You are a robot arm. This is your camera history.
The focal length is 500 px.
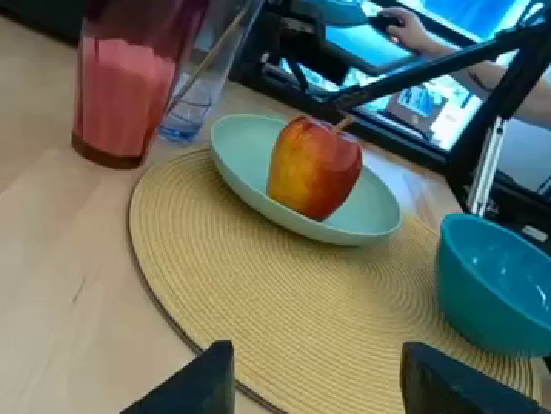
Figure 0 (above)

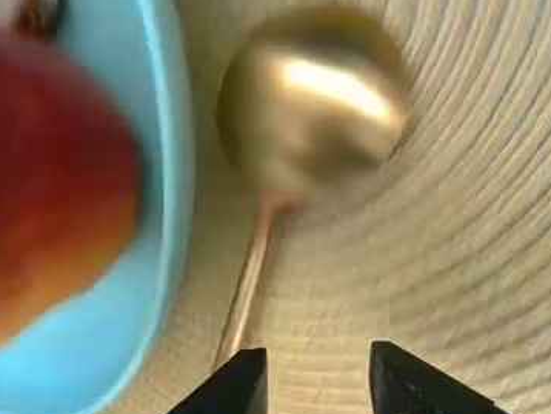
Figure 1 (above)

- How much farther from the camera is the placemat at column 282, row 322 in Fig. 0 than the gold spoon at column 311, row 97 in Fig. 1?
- 22.8 cm
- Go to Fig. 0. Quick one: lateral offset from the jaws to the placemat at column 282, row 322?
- 0.3 cm to the left
